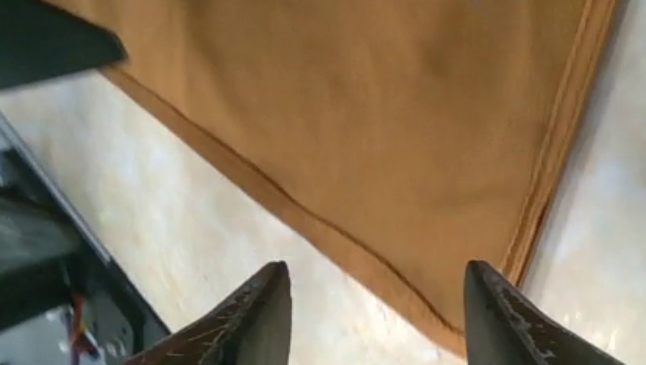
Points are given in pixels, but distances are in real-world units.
* **Euclidean distance the point at (145, 198) to the point at (461, 228):** 0.228 m.
* **the point at (378, 256) camera depth:** 0.237 m.
* **the point at (192, 16)–the point at (155, 186) distance:** 0.117 m.
* **camera distance difference the point at (75, 336) vs the point at (270, 304):** 0.422 m.
* **nearer item, the point at (461, 228) vs the point at (192, 16):** The point at (461, 228).
* **3D distance between the point at (75, 336) and the point at (378, 256):** 0.379 m.
* **the point at (145, 198) observed depth:** 0.383 m.
